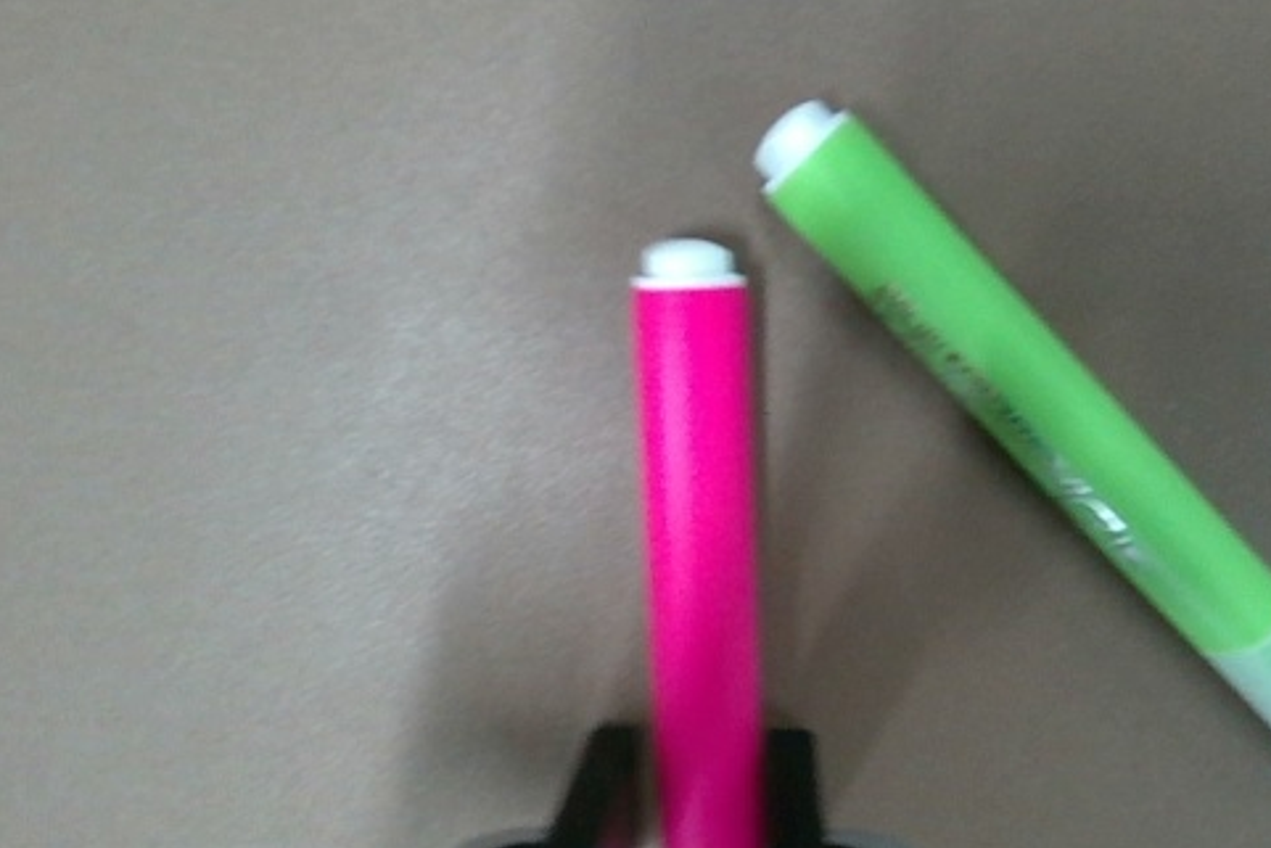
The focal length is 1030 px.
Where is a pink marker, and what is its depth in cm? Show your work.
Location: (701, 527)
Opposite edges: (650, 636), (756, 631)
Apparent size = √((756 - 650)² + (636 - 631)²) = 106 px
Physical size ≈ 1.4 cm
Distance from the camera = focal length · physical size / apparent size = 1030 · 1.4 / 106 = 13.6 cm
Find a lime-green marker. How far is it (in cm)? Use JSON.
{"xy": [1074, 460], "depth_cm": 13.8}
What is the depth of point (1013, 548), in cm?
14.9
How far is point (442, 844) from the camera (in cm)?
15.5
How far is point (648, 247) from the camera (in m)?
0.143
